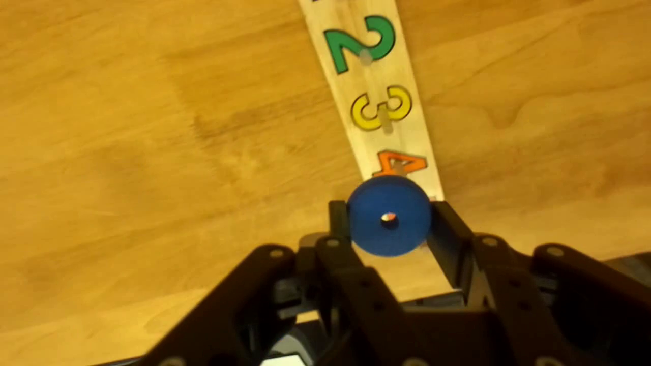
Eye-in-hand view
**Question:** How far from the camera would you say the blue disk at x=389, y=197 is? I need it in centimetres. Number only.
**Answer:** 15.8

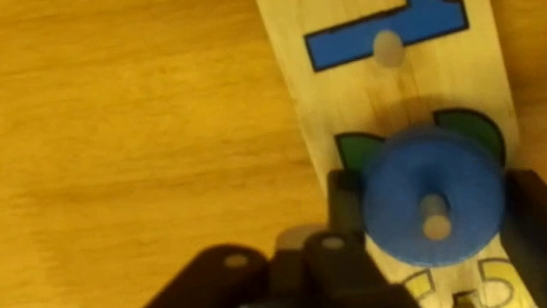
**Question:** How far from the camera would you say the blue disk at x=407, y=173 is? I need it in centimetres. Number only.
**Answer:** 15.4

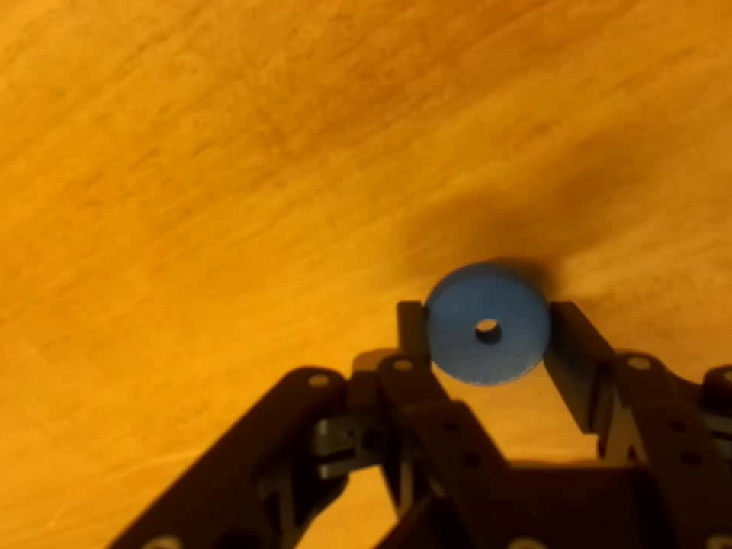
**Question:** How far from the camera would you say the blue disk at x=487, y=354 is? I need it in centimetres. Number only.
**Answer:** 15.9

